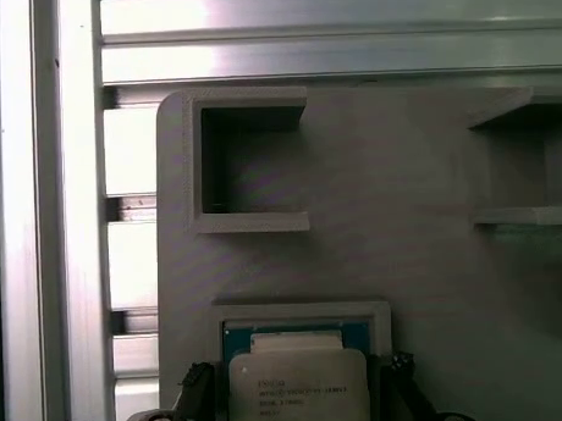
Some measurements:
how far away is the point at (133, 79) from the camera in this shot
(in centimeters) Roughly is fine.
~17 centimetres
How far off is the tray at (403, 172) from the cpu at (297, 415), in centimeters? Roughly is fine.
~9 centimetres
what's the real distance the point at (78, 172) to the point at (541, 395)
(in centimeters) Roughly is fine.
~18 centimetres
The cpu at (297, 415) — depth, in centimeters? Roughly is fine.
~15 centimetres
